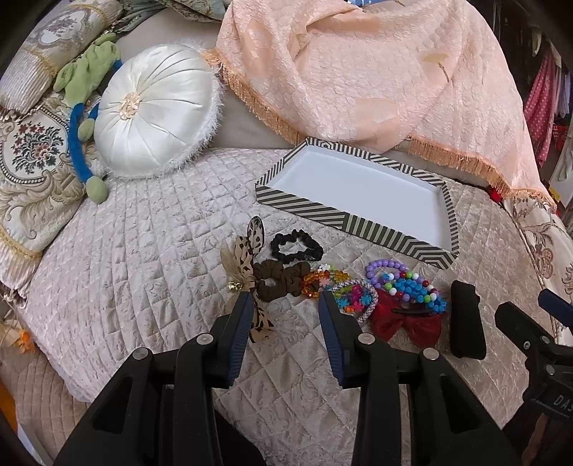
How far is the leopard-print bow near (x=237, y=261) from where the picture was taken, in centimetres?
Around 25.4 cm.
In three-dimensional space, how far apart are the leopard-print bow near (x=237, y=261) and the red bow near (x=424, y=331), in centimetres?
~23.2 cm
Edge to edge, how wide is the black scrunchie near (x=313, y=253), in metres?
I'd say 0.063 m.
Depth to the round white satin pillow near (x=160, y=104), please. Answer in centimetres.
The camera is 35.2 cm from the round white satin pillow near (x=160, y=104).
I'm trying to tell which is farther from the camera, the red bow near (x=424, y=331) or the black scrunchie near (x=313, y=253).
That's the black scrunchie.
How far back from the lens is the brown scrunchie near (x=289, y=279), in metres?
Somewhere near 0.238 m.
